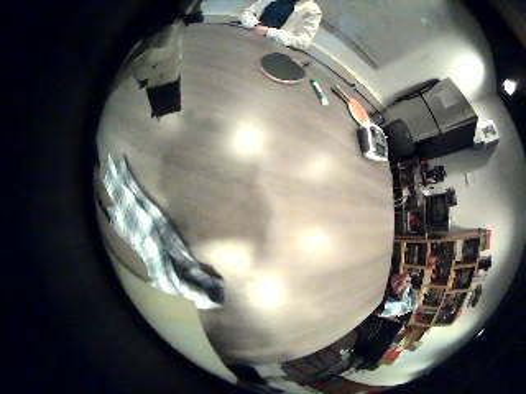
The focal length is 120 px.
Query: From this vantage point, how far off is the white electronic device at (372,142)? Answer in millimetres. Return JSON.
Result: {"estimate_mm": 437}
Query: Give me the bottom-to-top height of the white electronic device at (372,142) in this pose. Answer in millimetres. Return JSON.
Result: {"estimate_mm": 58}
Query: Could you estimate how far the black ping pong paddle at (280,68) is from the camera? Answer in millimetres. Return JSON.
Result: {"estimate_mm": 301}
